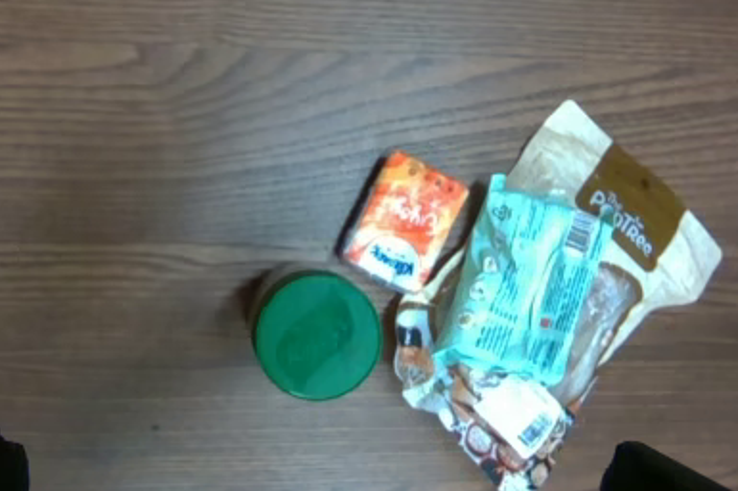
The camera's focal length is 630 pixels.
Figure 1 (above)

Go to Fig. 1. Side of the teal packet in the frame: right.
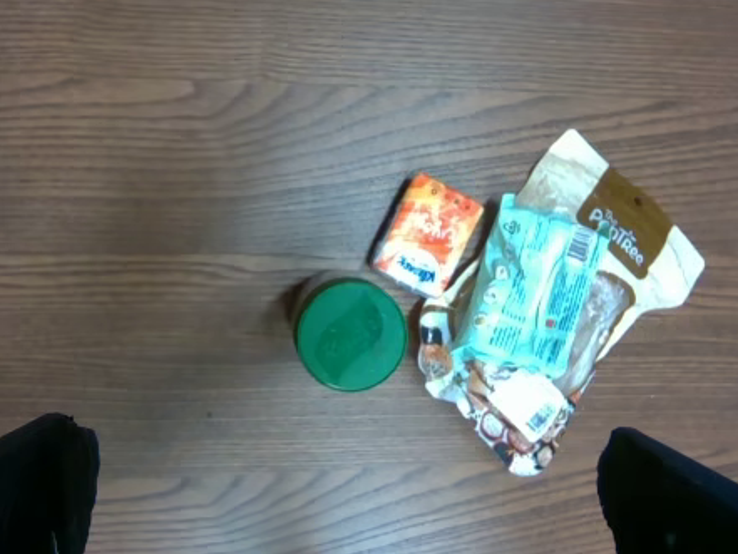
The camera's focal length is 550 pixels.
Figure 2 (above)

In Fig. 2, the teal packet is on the right.
